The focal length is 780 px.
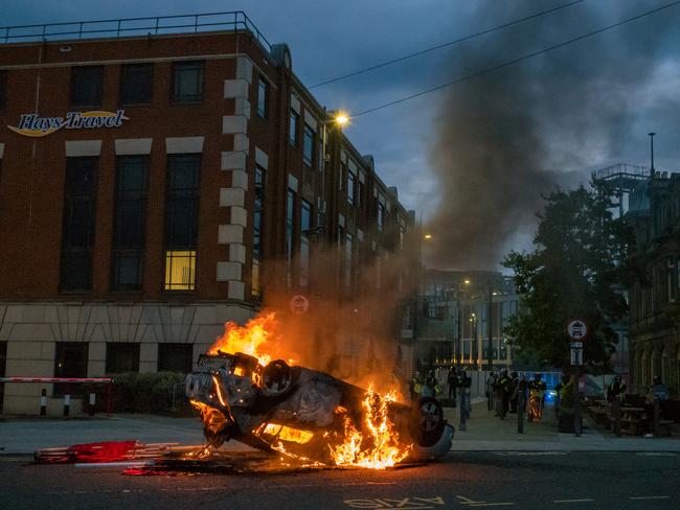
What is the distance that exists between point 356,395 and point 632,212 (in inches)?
1438

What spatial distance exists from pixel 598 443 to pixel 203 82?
1718 cm

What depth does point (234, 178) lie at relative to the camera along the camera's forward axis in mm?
26078

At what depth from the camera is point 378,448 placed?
1225cm

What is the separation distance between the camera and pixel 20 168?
2744cm

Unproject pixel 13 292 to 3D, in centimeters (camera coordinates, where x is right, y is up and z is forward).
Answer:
(-1114, -127, 2672)

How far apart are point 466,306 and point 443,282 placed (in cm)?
3212

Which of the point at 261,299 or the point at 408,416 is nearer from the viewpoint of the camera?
the point at 408,416

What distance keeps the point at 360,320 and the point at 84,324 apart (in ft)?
30.2

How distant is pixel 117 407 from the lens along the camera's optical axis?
23.6m

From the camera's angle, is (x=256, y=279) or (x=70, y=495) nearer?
(x=70, y=495)

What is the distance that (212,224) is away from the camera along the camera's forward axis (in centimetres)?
2619

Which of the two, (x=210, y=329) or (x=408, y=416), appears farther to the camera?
(x=210, y=329)

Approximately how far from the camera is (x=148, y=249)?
86.9 ft

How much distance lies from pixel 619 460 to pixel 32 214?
20889 millimetres

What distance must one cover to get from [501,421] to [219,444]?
15.5 metres

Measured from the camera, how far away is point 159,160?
87.8ft

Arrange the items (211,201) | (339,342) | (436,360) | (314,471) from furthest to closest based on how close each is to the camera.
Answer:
(436,360)
(211,201)
(339,342)
(314,471)

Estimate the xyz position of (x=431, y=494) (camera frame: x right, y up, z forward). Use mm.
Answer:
(1120, -2939, 9594)

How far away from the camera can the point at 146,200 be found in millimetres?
26797

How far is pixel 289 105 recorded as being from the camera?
30.8m

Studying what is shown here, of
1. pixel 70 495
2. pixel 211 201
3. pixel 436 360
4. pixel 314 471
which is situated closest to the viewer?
pixel 70 495

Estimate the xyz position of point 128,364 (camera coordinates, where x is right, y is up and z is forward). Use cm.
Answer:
(-698, -360, 2583)
